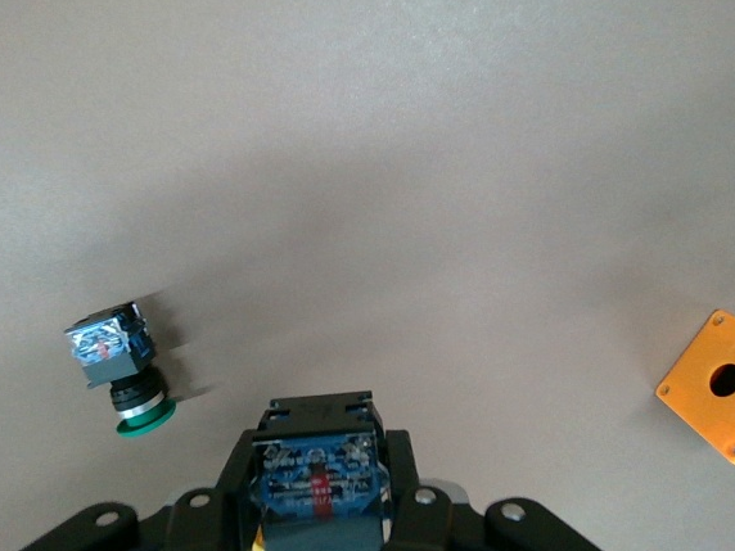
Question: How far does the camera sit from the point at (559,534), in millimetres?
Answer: 100 mm.

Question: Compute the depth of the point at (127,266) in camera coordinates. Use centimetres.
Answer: 31 cm.

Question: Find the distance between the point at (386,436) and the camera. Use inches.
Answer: 6 in.

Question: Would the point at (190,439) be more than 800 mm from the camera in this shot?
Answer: No.

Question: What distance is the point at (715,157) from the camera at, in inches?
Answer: 12 in.

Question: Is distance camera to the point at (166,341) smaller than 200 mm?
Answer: No.

